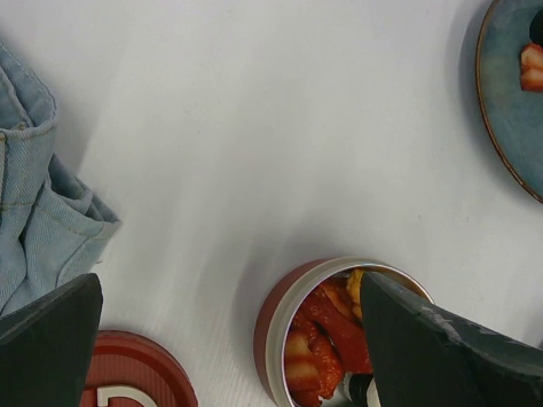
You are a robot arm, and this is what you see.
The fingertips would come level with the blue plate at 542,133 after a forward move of 20.7 cm.
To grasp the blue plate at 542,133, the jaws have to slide right.
